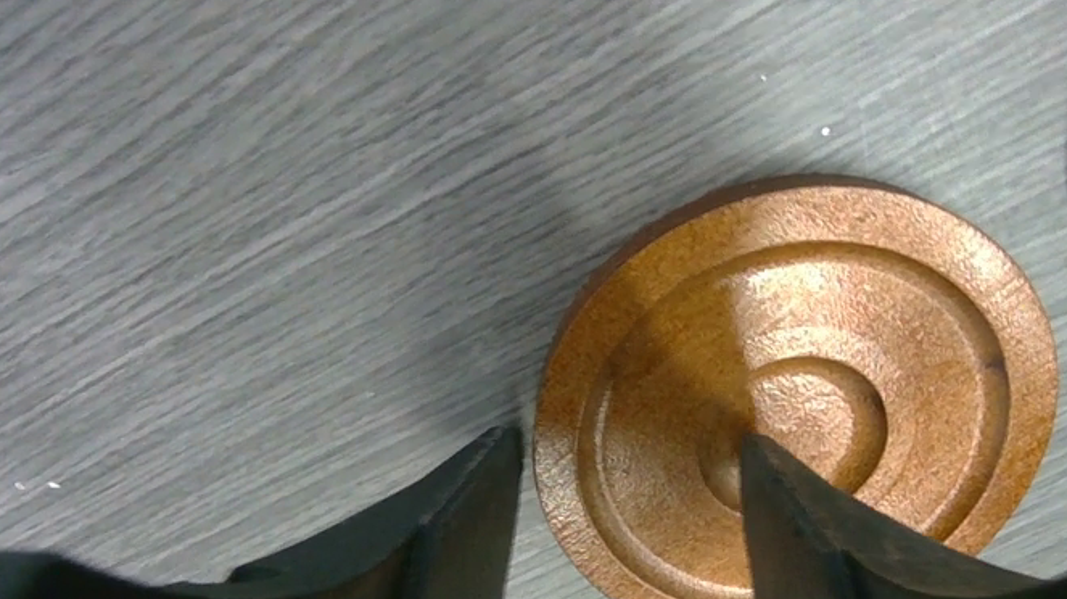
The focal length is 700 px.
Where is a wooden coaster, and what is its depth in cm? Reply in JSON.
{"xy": [811, 314], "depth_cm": 13.5}
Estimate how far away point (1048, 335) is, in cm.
13.7
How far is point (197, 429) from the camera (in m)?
0.144
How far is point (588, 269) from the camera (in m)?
0.135
